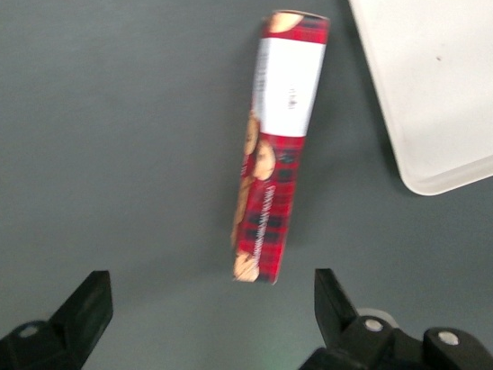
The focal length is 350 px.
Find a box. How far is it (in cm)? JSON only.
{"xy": [277, 145], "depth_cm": 27.7}
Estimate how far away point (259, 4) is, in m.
0.32
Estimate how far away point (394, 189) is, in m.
0.39
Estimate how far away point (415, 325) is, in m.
0.45
